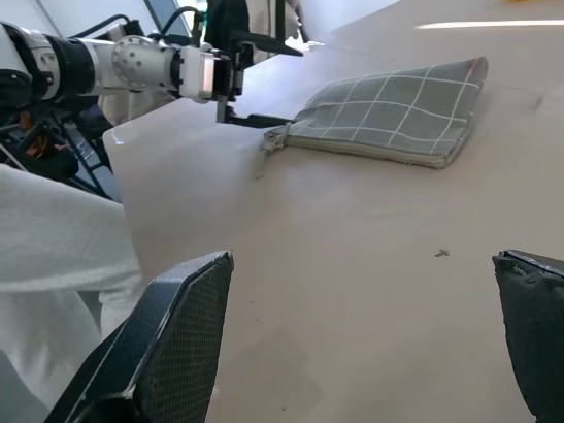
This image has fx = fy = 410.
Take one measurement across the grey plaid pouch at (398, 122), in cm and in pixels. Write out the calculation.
True span ≈ 21.1 cm
Endpoints: (268, 144), (472, 110)
Span in pixels = √((472 − 268)² + (144 − 110)²) = 207 px
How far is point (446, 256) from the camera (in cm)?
25.3
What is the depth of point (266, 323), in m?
0.25
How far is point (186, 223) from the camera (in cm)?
38.0
